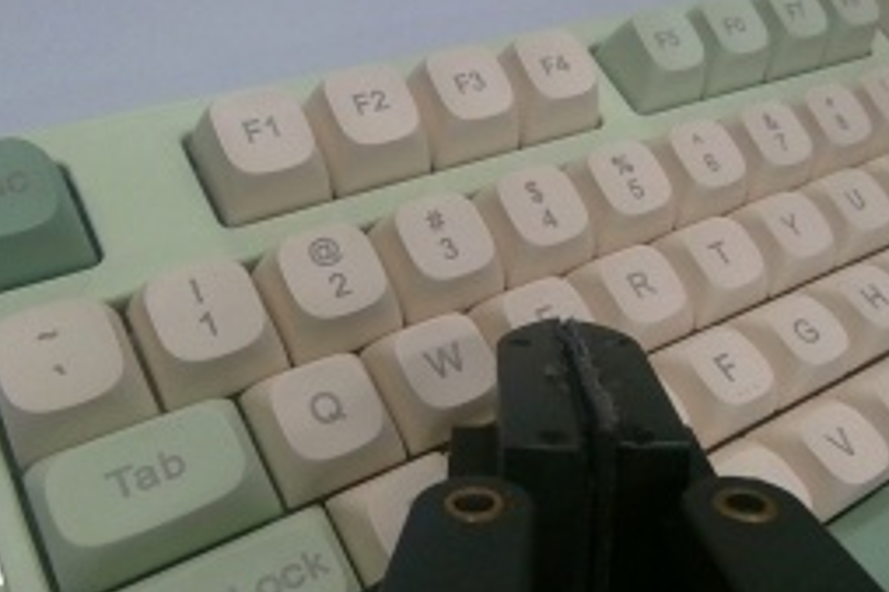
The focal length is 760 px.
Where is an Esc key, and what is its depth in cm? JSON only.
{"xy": [5, 215], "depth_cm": 10.1}
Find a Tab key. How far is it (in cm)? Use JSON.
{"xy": [145, 474], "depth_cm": 9.2}
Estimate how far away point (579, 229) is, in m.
0.126
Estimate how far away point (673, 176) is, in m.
0.141
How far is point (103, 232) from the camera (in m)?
0.113
